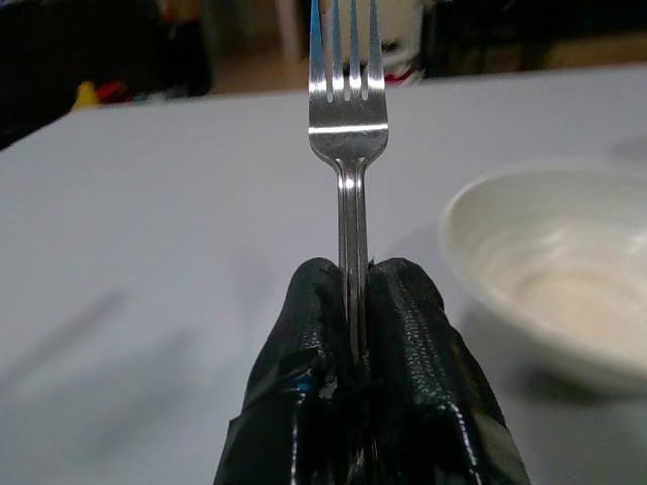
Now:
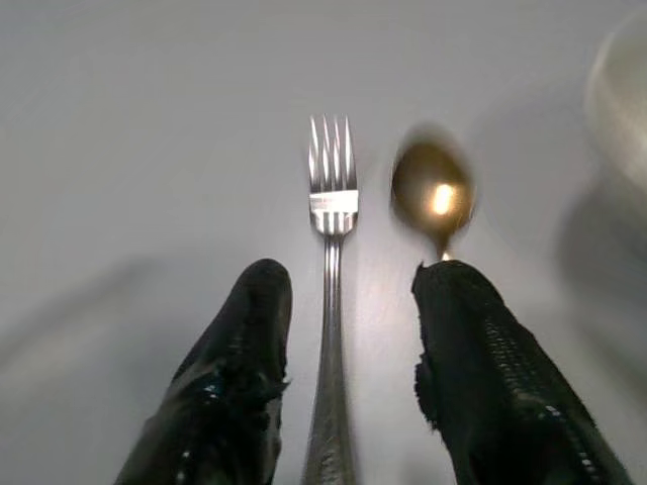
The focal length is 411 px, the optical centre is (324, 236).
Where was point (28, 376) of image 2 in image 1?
out of view
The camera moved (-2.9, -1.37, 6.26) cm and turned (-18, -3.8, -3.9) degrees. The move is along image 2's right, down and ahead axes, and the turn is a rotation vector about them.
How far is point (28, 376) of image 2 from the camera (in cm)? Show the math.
In image 1: out of view, so can't triangulate
Estimated depth ~ 17.3 cm
